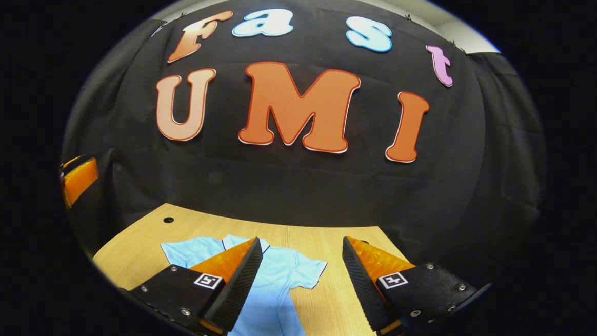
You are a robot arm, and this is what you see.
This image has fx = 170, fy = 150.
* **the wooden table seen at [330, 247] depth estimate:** 20.5 inches.
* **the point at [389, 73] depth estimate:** 17.7 inches.
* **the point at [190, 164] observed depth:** 21.7 inches.
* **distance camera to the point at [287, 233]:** 23.5 inches.
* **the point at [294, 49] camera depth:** 16.8 inches.
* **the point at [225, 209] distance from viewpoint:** 25.0 inches.
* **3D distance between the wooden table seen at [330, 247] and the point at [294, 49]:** 31.7 inches.
